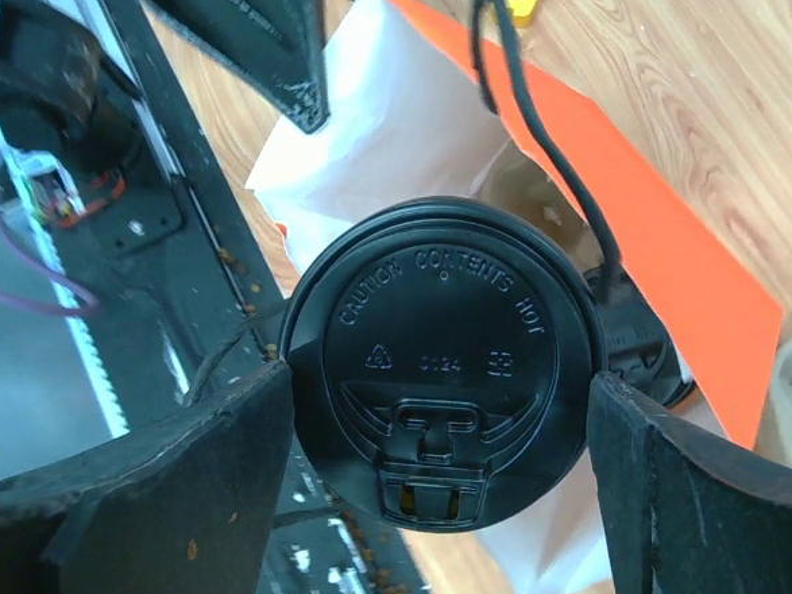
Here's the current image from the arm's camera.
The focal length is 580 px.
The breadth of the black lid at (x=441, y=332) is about 0.077 m.
